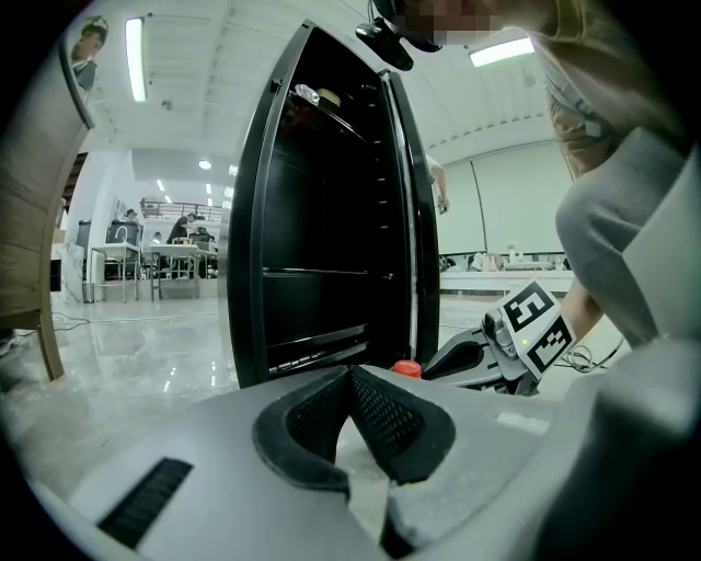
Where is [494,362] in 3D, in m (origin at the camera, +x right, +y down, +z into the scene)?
(0.159, 0.090, 0.137)

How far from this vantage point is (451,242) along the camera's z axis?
3029mm

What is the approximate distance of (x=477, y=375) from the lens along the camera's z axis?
13.9 cm

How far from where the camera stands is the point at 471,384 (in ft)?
0.452

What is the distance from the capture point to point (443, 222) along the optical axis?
3.111 m

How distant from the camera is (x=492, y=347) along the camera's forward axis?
14.7cm

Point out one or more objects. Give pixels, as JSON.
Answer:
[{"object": "red cap", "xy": [406, 369]}]

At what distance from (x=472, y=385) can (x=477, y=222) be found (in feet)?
11.803

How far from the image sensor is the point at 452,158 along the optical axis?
8.337ft

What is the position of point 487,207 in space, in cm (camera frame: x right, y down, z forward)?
(258.0, -136.3, 242.2)

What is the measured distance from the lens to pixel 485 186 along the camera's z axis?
237.3 centimetres

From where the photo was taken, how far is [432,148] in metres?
2.708
